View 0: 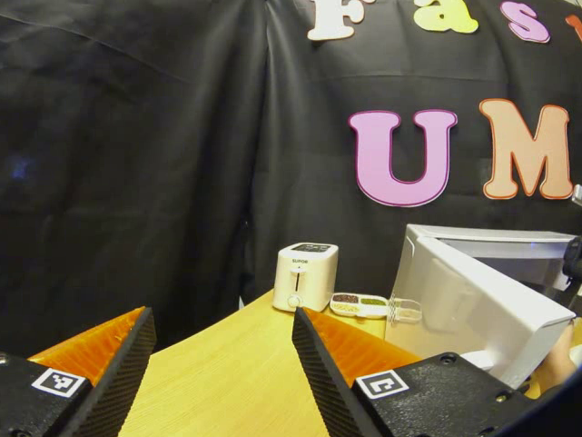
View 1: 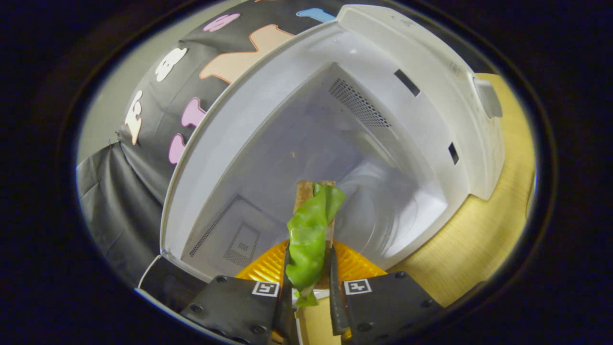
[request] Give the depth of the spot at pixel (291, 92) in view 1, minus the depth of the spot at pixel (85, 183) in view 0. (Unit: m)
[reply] -0.330 metres.
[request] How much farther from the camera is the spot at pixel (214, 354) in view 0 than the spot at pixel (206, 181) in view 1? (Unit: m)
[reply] 0.339 metres.
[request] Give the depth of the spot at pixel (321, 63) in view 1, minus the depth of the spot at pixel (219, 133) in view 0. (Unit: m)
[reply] -0.665 metres.
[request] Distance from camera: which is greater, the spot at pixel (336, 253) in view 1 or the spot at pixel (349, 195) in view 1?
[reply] The spot at pixel (349, 195) in view 1.
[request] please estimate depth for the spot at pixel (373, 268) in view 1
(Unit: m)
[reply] About 0.076 metres.
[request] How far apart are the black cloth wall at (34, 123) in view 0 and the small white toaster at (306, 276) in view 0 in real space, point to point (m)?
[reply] About 0.613 metres.
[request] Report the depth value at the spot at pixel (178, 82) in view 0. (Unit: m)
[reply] About 0.568 metres.
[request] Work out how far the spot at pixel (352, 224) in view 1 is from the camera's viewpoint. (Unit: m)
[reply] About 0.209 metres.
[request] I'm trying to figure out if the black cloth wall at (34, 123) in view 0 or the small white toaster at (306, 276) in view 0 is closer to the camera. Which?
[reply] The black cloth wall.
